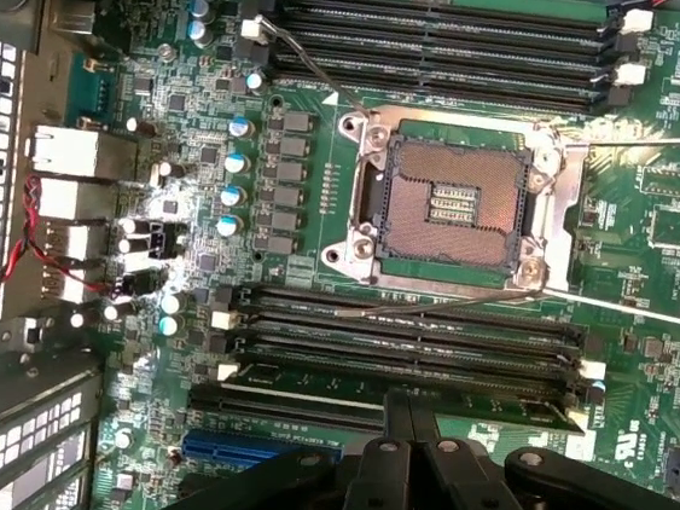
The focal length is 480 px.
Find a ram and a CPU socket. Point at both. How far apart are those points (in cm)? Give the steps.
Ram: pixel (518, 401), depth ≈ 19.6 cm
CPU socket: pixel (452, 202), depth ≈ 20.1 cm
Difference across the image ≈ 8.7 cm
Depth difference = 20.1 - 19.6 = 0.5 cm
Straight-line distance = sqrt(difference across the image^2 + depth difference^2) = sqrt(8.7^2 + 0.5^2) = 8.7 cm
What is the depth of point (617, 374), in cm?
20.0
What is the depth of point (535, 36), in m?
0.196
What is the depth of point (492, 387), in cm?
20.1
